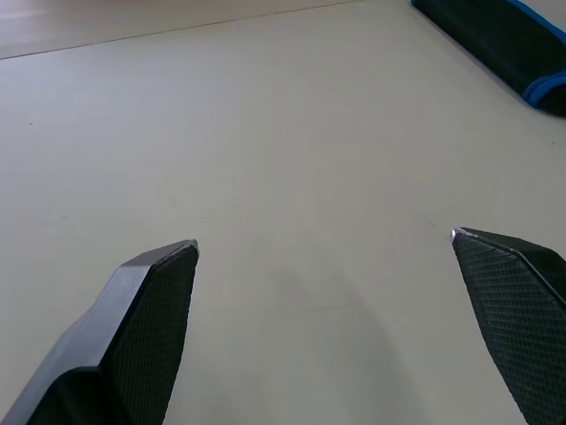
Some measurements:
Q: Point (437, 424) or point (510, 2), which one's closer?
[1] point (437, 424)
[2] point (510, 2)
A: 1
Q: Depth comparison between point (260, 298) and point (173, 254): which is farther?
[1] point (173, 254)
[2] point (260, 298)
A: 2
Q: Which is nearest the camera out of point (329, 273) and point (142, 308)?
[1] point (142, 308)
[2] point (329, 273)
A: 1
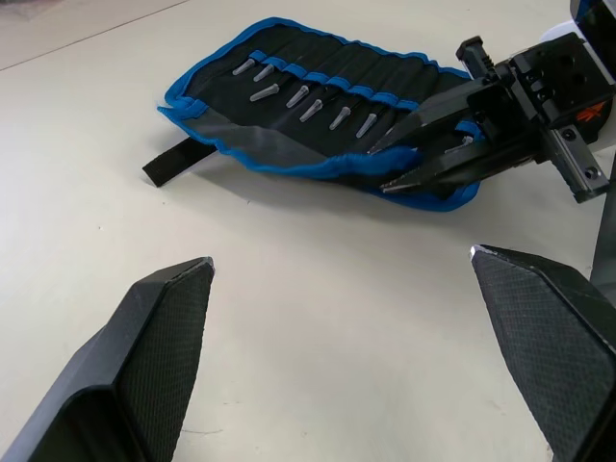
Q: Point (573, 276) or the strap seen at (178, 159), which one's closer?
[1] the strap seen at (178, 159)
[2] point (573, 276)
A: 2
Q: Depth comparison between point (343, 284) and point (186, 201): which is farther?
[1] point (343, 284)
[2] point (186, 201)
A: 2
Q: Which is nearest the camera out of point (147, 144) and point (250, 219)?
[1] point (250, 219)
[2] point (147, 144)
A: 1
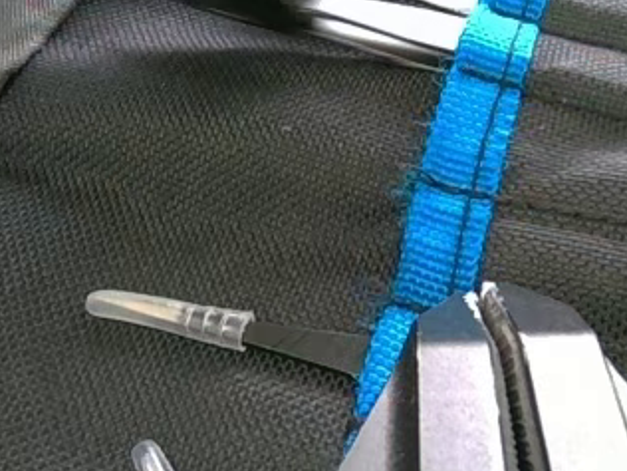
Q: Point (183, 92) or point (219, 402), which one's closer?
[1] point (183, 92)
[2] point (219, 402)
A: 2
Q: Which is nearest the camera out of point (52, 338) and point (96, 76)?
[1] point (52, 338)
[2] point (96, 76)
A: 1
